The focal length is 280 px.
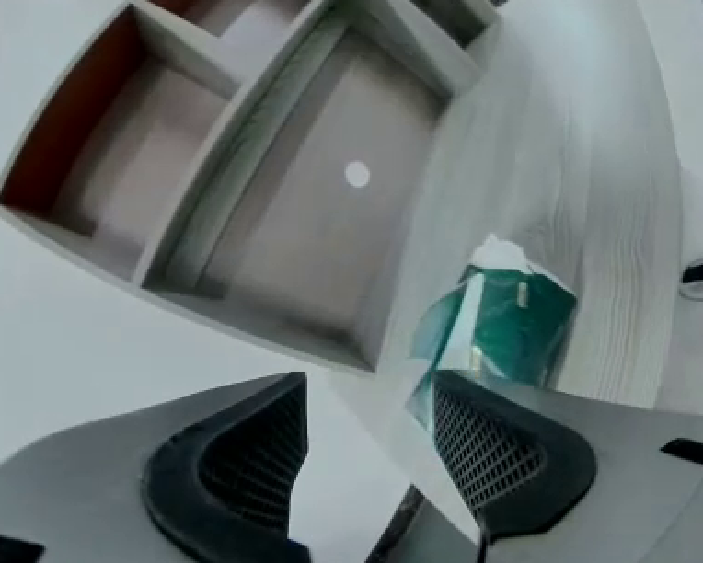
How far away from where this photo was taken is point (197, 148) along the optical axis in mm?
379

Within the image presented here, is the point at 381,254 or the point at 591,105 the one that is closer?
the point at 591,105

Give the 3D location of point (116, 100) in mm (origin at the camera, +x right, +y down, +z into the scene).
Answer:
(-380, -271, 308)

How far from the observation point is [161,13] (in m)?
0.214

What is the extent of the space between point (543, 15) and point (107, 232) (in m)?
0.885

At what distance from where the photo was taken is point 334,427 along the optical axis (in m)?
0.473

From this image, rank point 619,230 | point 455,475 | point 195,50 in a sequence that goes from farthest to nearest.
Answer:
point 195,50 → point 619,230 → point 455,475

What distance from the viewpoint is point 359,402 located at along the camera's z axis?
428mm

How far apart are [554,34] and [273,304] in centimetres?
69.7

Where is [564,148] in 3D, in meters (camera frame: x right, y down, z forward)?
(0.255, -0.152, 0.255)

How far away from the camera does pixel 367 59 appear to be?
470 millimetres

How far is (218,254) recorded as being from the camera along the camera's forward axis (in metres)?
0.421

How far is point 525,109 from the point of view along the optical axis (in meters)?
0.325

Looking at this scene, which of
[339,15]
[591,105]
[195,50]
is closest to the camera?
[591,105]

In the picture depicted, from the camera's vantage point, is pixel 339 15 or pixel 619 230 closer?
pixel 619 230

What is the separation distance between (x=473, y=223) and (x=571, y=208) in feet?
0.446

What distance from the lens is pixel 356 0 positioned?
0.374m

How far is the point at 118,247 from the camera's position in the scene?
353 millimetres

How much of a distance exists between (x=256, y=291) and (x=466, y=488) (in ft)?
1.406

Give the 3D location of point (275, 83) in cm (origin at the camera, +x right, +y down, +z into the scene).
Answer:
(-13.5, -33.4, 39.4)

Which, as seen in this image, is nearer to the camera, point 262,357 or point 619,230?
point 619,230

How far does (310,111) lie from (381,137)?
0.510ft

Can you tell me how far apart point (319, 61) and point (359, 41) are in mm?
127
